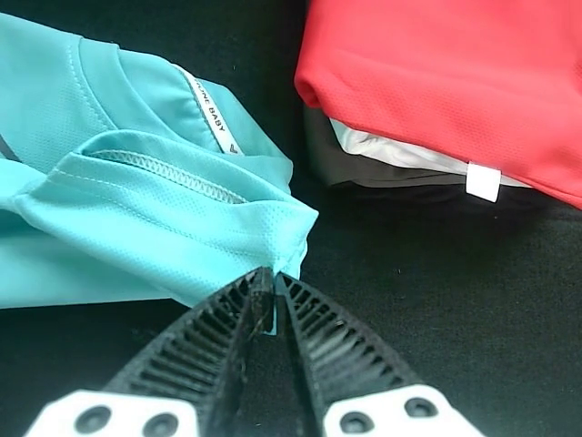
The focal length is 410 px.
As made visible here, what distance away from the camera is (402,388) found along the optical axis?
82 millimetres

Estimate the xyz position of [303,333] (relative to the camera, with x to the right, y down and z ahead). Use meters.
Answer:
(0.000, 0.028, 0.100)

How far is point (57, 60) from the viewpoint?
0.662ft

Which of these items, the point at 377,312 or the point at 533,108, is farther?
the point at 377,312

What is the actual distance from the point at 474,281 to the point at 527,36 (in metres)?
0.13

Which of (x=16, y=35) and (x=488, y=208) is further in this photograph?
(x=488, y=208)

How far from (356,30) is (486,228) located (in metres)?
0.14

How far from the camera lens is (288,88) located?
0.24 m

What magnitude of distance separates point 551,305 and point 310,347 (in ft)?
0.70

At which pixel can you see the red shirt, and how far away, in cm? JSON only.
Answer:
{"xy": [455, 82], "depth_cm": 18.0}

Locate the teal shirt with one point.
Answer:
(146,209)

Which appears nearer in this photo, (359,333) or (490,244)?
(359,333)

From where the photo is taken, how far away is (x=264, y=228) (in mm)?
151

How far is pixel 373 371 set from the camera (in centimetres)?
8.8

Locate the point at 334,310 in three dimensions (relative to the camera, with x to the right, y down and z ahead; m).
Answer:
(0.009, 0.024, 0.108)

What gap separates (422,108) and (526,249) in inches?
5.19

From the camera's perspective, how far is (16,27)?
0.20m

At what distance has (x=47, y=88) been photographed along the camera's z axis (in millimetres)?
202

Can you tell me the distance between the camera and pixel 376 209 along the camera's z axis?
0.24 metres
